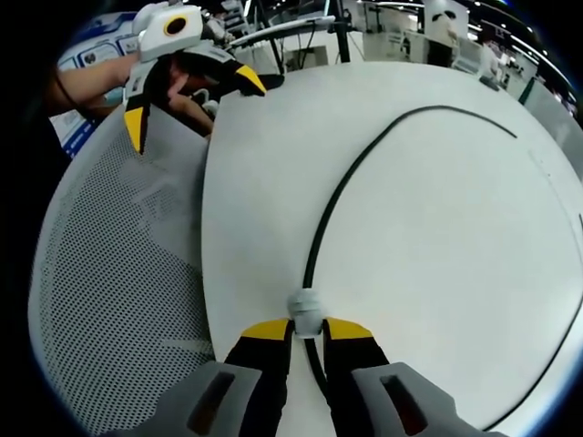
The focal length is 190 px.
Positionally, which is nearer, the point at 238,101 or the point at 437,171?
the point at 437,171

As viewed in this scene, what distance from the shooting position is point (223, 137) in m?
0.261

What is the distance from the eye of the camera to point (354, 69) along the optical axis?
33.4 cm

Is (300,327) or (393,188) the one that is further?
(393,188)

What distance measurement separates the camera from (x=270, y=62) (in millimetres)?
1066

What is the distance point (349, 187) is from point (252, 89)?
0.162m

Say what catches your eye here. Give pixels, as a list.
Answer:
- cable gland [306,309]

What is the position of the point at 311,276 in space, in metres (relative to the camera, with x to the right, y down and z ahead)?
(0.008, 0.035, 0.132)

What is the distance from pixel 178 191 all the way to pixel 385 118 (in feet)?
0.940

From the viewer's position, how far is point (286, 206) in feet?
0.558

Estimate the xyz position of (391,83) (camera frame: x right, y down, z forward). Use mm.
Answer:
(183, -289, 276)

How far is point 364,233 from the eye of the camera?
5.66 inches

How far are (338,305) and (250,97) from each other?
0.400 m

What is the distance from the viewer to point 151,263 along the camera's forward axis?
0.482 ft

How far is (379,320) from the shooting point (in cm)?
11.1

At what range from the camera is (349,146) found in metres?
0.195

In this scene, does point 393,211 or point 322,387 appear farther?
point 393,211

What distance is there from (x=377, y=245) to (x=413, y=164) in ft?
0.337
